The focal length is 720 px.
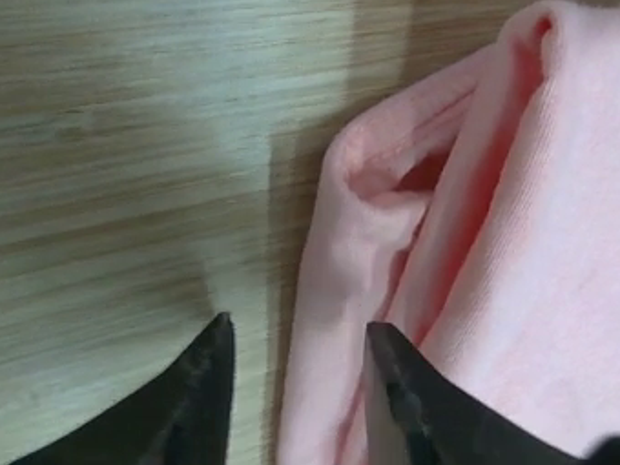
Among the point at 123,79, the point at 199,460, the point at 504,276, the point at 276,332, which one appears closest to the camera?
the point at 199,460

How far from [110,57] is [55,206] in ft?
0.091

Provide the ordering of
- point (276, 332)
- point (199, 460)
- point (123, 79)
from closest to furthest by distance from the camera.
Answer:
1. point (199, 460)
2. point (123, 79)
3. point (276, 332)

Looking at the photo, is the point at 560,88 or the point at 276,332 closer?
the point at 560,88

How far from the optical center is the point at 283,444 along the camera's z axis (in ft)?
0.596

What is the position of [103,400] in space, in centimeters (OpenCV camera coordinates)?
(-4.4, 3.5, 15.1)

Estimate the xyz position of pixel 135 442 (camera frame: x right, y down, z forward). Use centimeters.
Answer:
(-2.0, 2.4, 8.1)

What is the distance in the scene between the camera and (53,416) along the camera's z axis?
14.7cm

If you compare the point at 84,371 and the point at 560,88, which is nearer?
the point at 560,88

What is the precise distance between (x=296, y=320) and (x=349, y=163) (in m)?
0.041

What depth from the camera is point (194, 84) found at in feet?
0.411

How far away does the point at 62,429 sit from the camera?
150 millimetres

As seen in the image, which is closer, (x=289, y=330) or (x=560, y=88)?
(x=560, y=88)

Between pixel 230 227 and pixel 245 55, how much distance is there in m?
0.035

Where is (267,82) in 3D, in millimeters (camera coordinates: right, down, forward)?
(-8, -27, 132)

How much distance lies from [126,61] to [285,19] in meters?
0.029

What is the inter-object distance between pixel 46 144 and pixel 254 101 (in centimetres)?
3.8

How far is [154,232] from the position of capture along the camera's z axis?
136 mm

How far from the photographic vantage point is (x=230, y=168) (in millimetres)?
138

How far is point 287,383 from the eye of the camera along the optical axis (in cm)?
17.3

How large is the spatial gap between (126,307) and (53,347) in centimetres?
1.6

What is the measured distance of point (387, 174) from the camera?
0.480ft

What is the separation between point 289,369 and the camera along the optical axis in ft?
0.559
